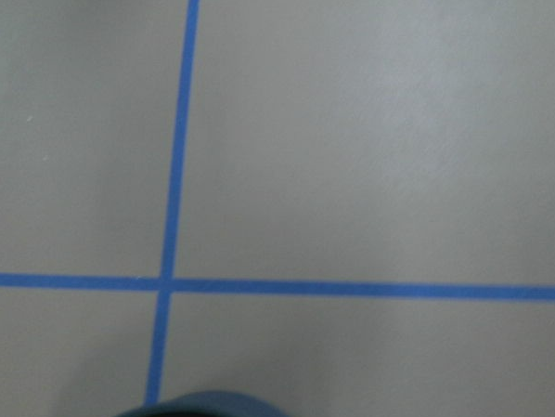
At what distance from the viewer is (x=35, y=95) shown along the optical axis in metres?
0.364

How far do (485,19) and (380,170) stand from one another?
0.515 ft

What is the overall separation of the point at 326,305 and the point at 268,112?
0.514 feet

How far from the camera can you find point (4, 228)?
338mm

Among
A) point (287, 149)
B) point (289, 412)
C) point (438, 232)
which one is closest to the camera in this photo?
point (289, 412)

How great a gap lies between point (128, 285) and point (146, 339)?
0.042 meters

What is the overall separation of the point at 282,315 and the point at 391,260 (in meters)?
0.088

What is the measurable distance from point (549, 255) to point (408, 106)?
0.149 metres

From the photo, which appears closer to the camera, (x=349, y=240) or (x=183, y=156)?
(x=349, y=240)

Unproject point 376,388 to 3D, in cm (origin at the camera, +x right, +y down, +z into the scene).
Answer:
(6.7, 12.2, 29.1)

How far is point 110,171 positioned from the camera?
0.343m

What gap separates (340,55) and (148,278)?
0.766 ft

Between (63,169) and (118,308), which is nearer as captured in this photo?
(118,308)

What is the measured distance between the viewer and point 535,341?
28.9 cm

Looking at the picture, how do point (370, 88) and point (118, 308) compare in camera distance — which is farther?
point (370, 88)

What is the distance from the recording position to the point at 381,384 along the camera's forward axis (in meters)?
0.291

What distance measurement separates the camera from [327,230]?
319 millimetres

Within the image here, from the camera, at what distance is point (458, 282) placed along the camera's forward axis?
30.3 cm

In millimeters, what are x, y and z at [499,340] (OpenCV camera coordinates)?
(152, 90, 292)

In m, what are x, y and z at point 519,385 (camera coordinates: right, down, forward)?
(0.161, 0.118, 0.284)

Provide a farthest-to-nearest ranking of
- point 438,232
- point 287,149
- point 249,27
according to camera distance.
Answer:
point 249,27 → point 287,149 → point 438,232

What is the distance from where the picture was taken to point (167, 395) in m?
0.300

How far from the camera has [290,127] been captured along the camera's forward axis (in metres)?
0.340
